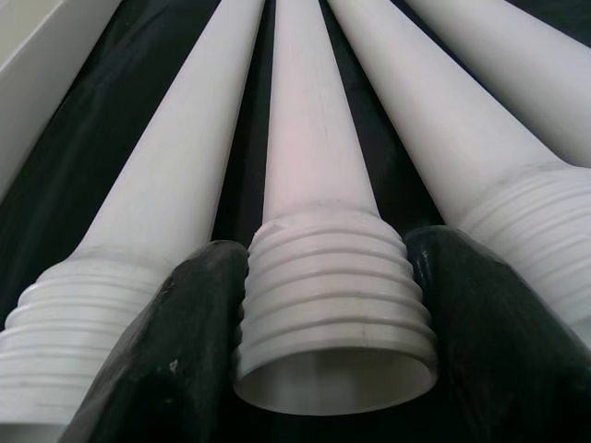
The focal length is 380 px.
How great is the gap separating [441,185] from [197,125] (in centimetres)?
8.4

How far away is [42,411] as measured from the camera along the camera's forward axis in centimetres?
6.6

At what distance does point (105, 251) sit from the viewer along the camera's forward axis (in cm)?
9.1

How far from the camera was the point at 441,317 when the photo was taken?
0.236 ft

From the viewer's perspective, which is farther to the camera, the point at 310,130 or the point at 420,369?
the point at 310,130

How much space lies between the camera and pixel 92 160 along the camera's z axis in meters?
0.16

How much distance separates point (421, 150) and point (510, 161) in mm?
31

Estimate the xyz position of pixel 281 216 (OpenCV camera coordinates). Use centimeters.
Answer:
(-0.3, 0.0, 8.8)

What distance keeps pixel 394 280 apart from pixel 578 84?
3.82 inches

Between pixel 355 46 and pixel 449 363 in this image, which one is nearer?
pixel 449 363

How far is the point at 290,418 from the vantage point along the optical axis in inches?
3.46

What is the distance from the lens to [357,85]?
179mm

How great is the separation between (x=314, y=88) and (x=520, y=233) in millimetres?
83

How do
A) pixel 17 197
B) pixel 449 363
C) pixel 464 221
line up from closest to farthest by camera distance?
pixel 449 363, pixel 464 221, pixel 17 197

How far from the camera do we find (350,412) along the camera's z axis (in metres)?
0.08

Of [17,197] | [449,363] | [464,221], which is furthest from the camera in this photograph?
[17,197]

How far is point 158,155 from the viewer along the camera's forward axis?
11.8 centimetres

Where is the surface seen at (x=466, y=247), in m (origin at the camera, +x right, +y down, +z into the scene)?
(0.034, 0.006, 0.074)

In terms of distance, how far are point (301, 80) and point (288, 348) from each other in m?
0.10

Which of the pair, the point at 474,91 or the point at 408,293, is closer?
the point at 408,293

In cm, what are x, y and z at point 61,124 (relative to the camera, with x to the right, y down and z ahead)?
(-10.9, -4.3, 17.3)

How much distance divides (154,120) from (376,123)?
0.296ft

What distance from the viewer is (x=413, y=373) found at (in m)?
0.08
